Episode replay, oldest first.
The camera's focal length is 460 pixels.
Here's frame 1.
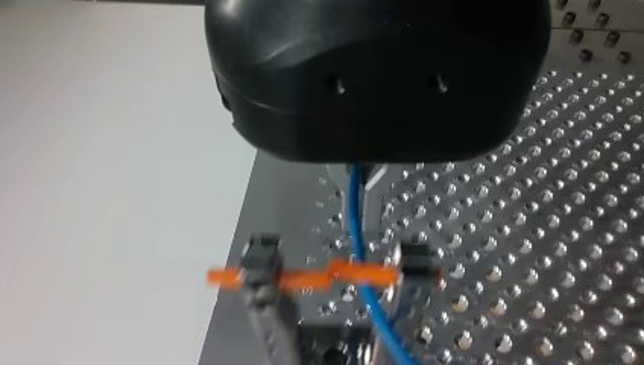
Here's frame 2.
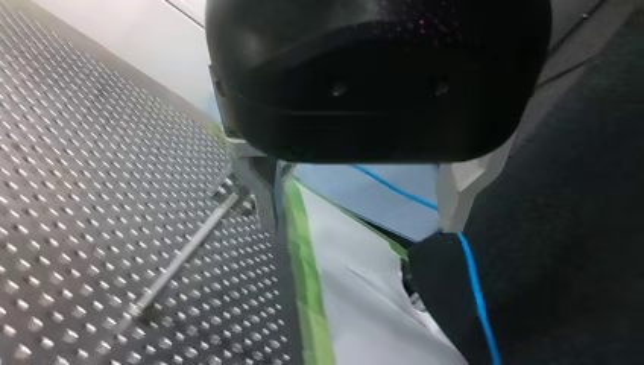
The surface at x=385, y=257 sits 82.0cm from the camera.
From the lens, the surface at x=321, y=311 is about 49.2cm away.
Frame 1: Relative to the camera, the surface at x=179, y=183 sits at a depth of 32.4cm.
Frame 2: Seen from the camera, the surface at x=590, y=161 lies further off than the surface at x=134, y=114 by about 17.2cm.
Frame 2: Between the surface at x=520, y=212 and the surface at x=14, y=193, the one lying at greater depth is the surface at x=520, y=212.
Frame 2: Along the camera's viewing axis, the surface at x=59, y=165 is 38.2cm out.
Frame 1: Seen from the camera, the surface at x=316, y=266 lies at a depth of 26.6cm.
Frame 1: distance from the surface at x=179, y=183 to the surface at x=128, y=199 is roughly 3.5cm
